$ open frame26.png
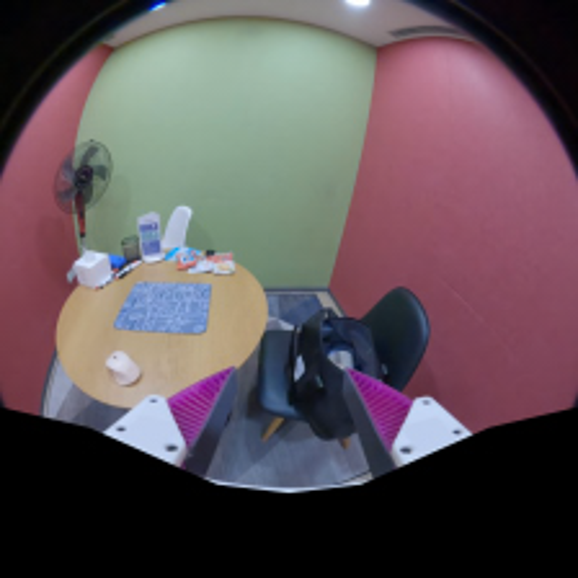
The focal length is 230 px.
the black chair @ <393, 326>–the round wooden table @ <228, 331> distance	60 centimeters.
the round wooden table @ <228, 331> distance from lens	60 centimeters.
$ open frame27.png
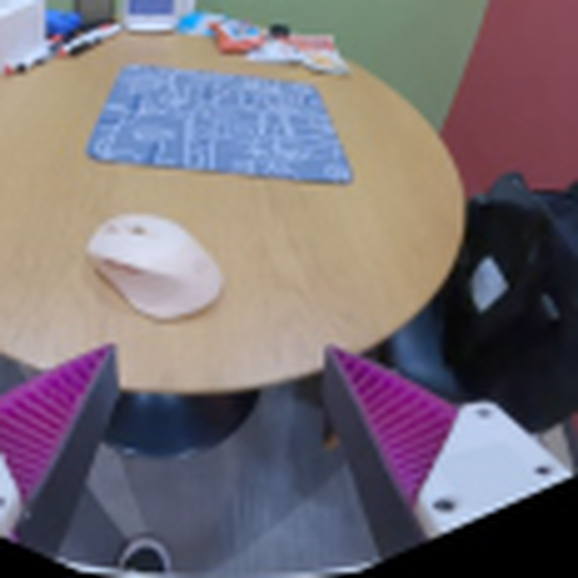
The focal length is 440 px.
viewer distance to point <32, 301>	29 centimeters.
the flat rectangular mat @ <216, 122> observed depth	50 centimeters.
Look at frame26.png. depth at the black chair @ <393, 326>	80 centimeters.
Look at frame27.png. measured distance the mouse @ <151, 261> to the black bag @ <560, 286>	53 centimeters.
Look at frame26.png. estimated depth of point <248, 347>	57 centimeters.
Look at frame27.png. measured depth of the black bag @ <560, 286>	52 centimeters.
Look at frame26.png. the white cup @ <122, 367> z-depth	38 centimeters.
